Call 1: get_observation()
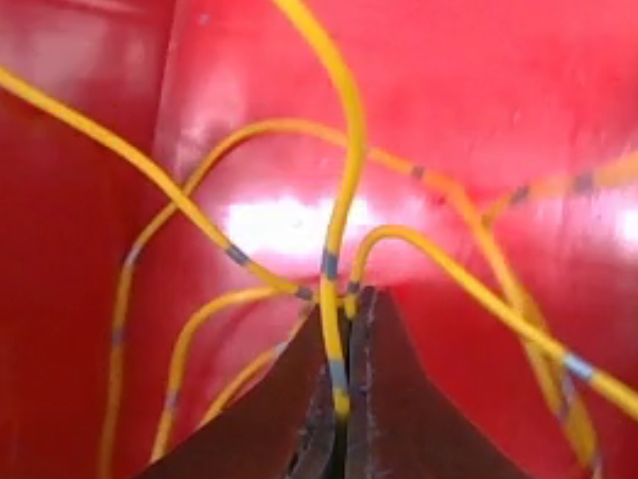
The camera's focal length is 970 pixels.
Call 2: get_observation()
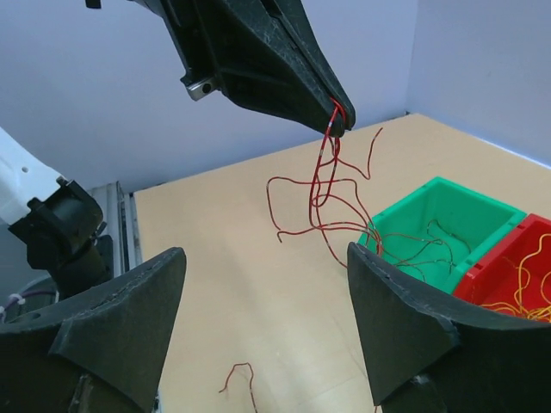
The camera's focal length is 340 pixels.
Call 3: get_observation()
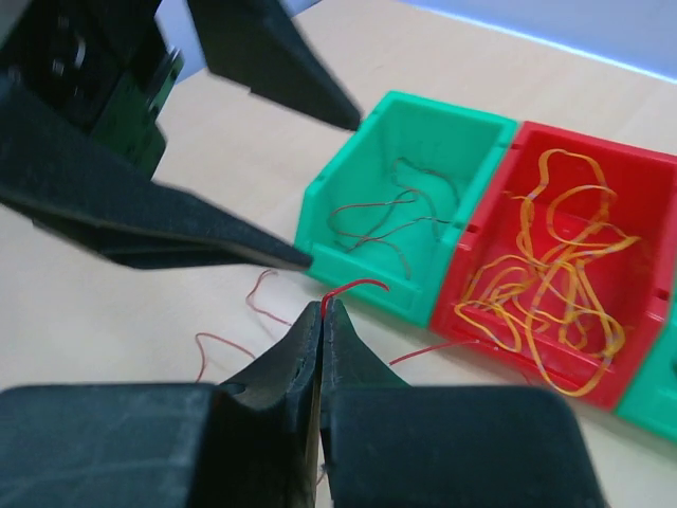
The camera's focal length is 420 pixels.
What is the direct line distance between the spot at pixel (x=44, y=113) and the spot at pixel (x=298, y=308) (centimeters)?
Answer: 26.7 cm
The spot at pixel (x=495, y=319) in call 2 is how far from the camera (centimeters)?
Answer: 6.7 cm
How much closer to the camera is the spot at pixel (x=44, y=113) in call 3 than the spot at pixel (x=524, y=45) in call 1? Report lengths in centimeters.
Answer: 6.2 cm
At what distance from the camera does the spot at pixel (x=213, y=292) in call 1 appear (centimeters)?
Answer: 16.6 cm
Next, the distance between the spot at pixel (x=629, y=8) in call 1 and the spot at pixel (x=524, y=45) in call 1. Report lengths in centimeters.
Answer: 1.8 cm
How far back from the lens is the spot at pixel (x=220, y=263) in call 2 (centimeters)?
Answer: 49.0 cm
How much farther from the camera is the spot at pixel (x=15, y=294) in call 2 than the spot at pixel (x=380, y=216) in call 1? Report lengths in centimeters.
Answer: 31.7 cm
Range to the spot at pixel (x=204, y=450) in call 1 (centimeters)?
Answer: 8.9 cm
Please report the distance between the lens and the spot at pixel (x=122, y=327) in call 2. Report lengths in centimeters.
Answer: 9.0 cm
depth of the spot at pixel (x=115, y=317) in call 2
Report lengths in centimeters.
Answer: 8.6 cm
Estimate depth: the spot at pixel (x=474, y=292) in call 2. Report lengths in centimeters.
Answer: 34.1 cm
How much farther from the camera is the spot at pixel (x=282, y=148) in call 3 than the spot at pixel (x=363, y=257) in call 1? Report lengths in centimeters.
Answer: 31.5 cm
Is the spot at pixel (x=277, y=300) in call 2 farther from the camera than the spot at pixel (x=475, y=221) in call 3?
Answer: yes
